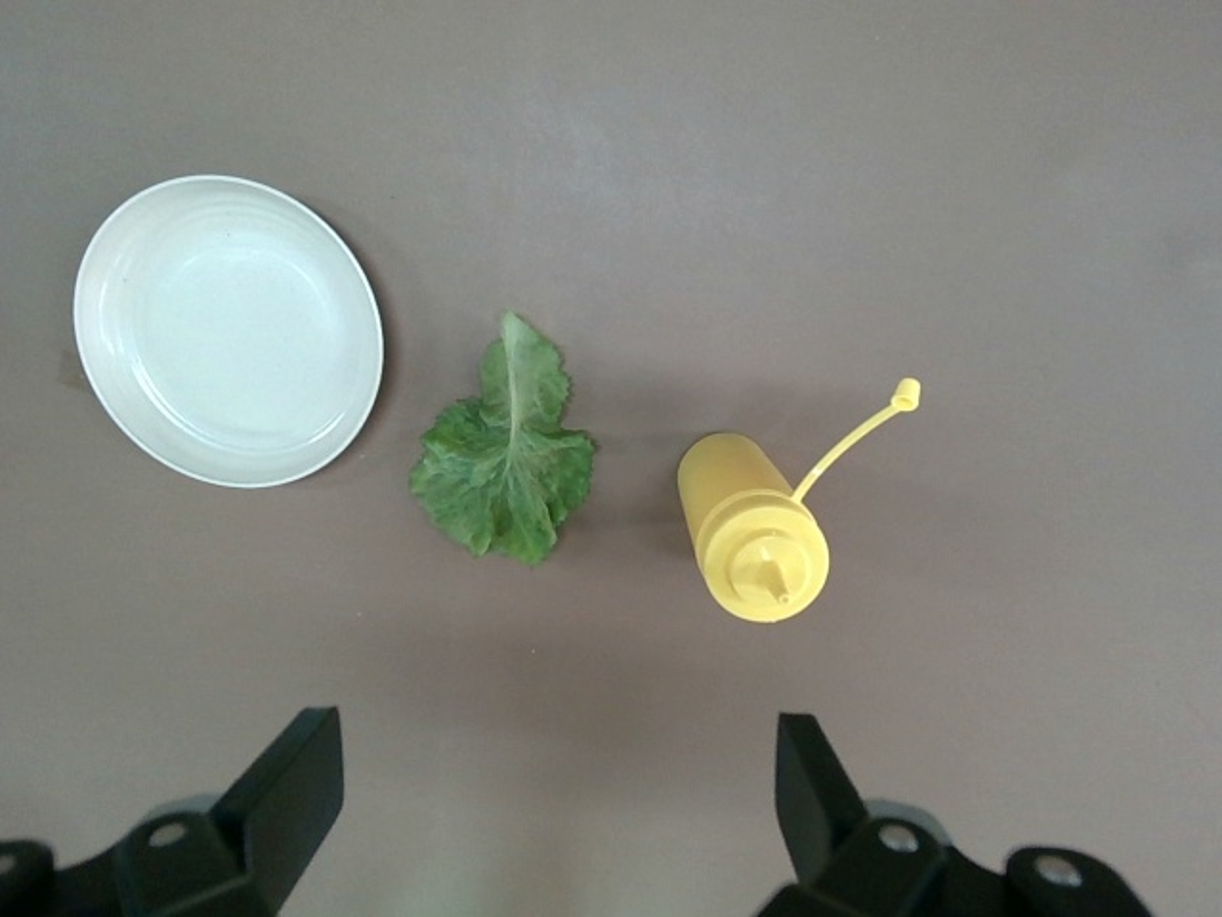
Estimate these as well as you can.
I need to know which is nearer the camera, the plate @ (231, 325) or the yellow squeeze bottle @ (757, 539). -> Pretty sure it's the yellow squeeze bottle.
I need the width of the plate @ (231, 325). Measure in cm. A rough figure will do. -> It measures about 20 cm.
